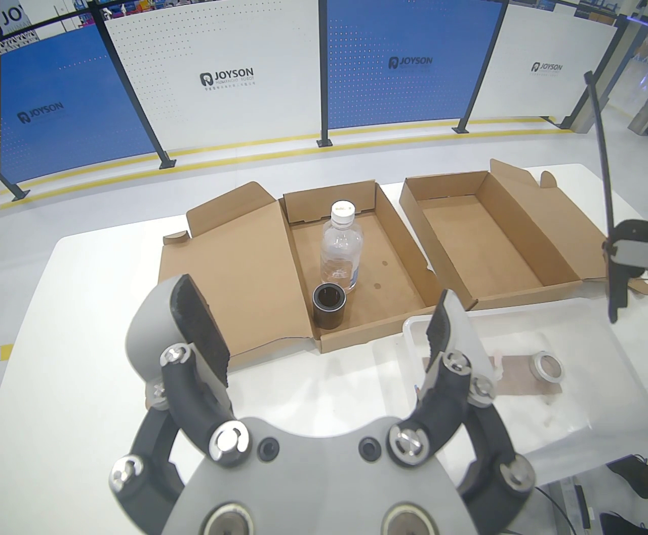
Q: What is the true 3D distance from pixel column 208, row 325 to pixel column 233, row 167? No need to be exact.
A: 2.4 m
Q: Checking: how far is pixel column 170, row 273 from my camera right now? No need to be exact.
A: 0.5 m
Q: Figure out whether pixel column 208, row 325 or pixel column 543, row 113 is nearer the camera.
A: Pixel column 208, row 325
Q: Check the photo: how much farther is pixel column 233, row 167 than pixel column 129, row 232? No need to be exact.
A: 1.6 m
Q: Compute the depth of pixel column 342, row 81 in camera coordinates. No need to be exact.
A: 2.0 m
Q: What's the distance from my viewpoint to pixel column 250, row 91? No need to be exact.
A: 1.9 m
